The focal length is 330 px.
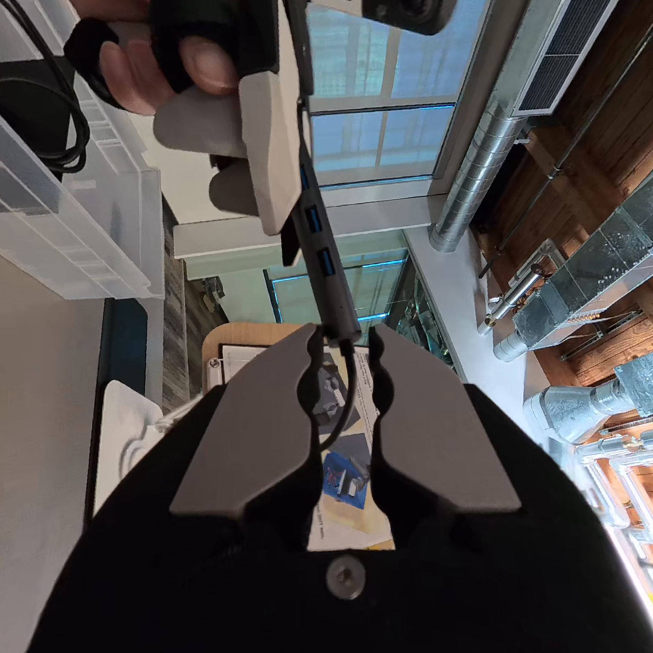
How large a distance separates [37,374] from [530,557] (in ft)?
1.39

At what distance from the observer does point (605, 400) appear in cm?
197.3

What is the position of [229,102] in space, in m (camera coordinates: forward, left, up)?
(0.142, 0.038, 0.089)

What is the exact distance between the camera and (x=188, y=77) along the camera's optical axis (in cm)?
14.8

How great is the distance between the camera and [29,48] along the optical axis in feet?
1.18

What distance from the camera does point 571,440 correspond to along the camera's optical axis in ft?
7.55

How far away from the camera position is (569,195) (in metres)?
2.37

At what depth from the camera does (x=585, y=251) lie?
1.89m

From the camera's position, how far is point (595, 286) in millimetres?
1856

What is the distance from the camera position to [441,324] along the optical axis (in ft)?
10.48

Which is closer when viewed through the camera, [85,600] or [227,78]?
[85,600]

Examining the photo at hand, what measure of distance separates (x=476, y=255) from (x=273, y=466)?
12.957 feet

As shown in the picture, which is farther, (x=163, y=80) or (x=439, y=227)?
(x=439, y=227)

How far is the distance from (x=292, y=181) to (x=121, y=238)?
1.280 ft

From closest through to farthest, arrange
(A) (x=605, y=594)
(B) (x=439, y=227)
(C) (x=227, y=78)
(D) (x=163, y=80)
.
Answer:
(A) (x=605, y=594) → (C) (x=227, y=78) → (D) (x=163, y=80) → (B) (x=439, y=227)

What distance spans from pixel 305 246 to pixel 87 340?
40.0 centimetres

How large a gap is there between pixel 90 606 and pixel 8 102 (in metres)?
0.45

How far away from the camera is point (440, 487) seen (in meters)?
0.06

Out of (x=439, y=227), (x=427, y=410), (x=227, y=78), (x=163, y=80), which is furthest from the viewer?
(x=439, y=227)

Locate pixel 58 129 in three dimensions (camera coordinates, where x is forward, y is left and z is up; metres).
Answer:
(0.328, 0.237, 0.174)

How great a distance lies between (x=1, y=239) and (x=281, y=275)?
4415 mm

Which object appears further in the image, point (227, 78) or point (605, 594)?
point (227, 78)

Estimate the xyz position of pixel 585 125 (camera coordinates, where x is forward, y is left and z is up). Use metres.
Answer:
(2.032, -1.635, 1.247)
